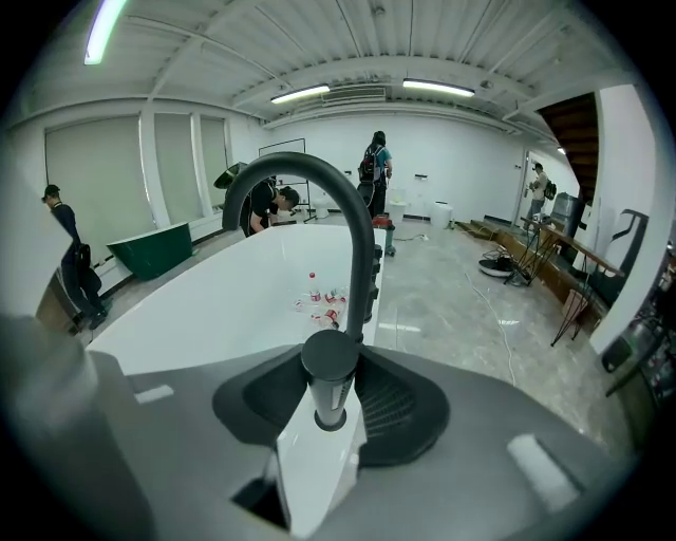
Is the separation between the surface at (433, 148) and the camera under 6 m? yes
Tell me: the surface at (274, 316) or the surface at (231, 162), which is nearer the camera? surface at (274, 316)
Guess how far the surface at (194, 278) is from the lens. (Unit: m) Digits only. 0.56
